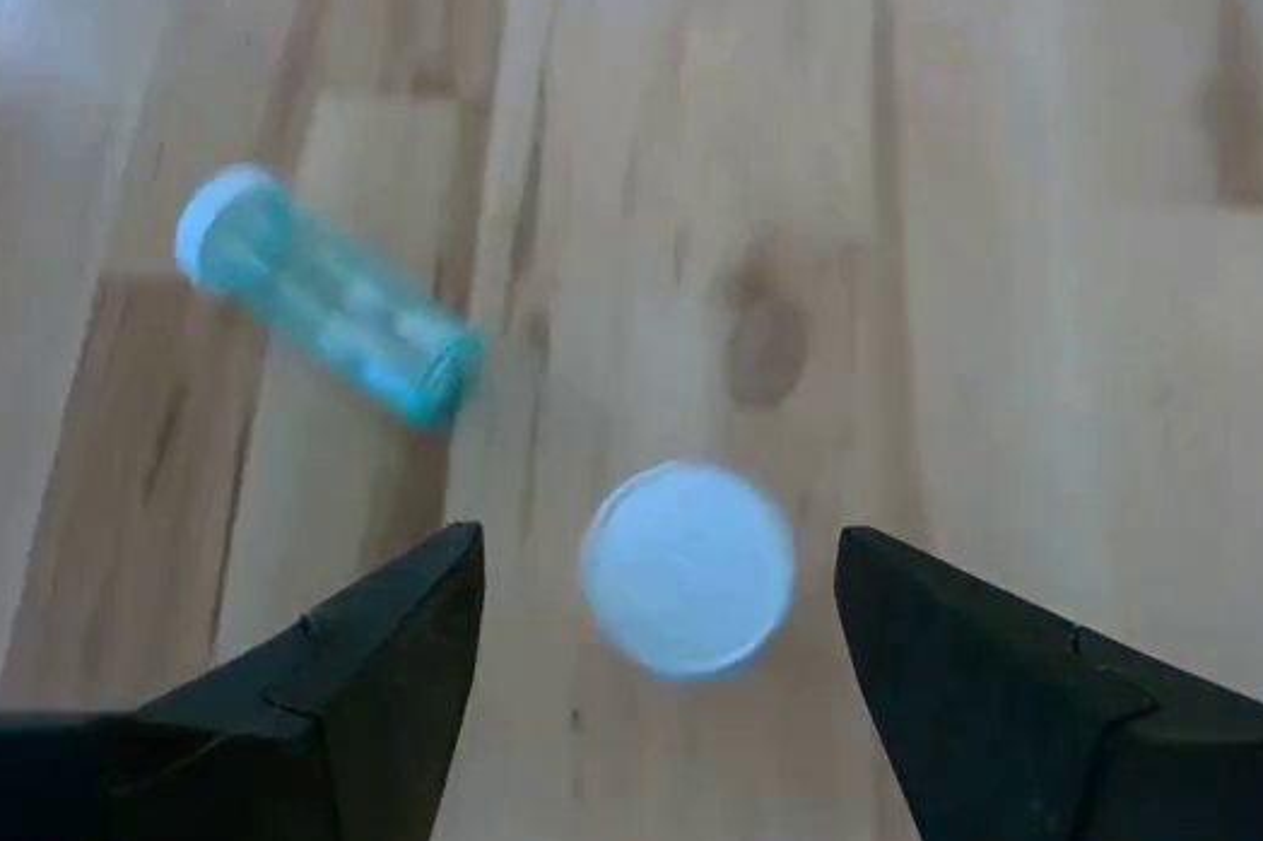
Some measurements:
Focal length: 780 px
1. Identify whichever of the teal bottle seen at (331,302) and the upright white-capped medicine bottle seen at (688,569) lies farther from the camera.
It would be the teal bottle.
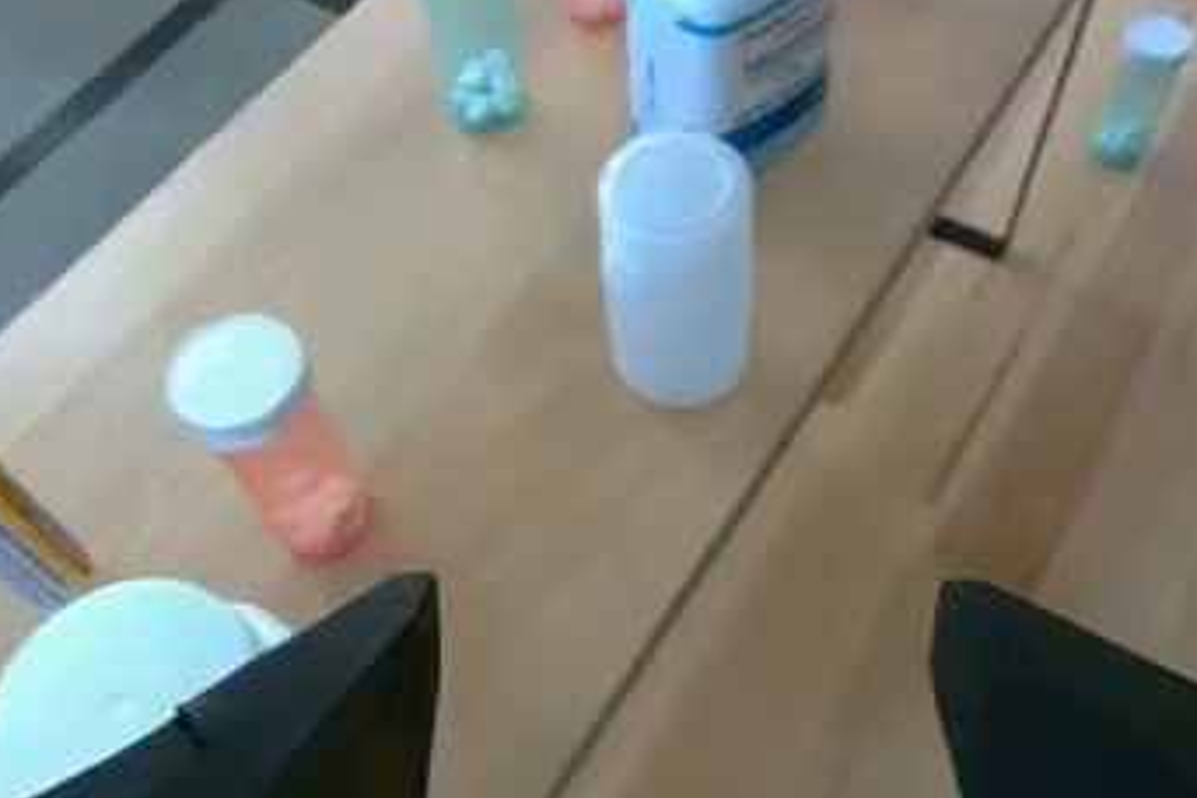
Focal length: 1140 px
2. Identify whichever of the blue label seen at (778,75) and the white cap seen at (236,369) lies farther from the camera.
It would be the blue label.
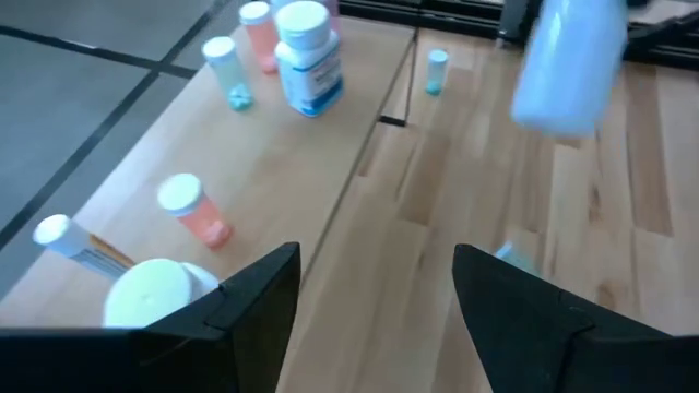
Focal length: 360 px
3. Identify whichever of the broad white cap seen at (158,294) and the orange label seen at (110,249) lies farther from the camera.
It would be the orange label.
